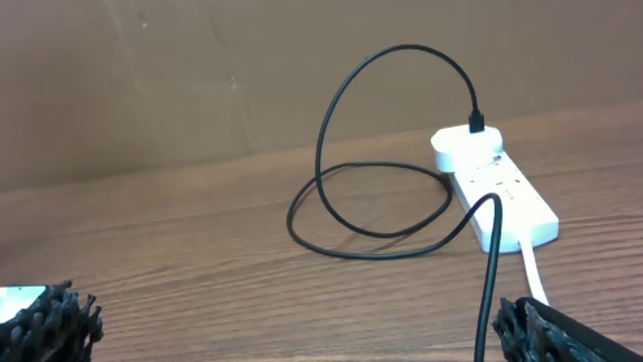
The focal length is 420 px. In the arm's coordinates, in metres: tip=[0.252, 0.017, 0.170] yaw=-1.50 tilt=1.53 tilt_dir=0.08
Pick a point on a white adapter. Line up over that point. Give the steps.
White adapter: pixel (471, 156)
Spot straight below the gripper: below the image
Gap right in the image ≈ 0.143 m
Gap up in the image ≈ 0.318 m
Image right, in the arm's axes = (cos(yaw), sin(yaw)) = (cos(-1.50), sin(-1.50)) = (0.071, -0.997)
Image up, in the arm's axes = (-sin(yaw), cos(yaw)) = (0.997, 0.071)
Move = gap right * image right + gap up * image up = 0.143 * (0.071, -0.997) + 0.318 * (0.997, 0.071) = (0.327, -0.120) m
Goal = tip + move = (0.252, 0.017) + (0.327, -0.120) = (0.579, -0.103) m
Distance to move = sqrt(0.327^2 + (-0.120)^2) = 0.348 m
Lined up before moving (within 0.02 m)? 0.348 >= 0.02, so no
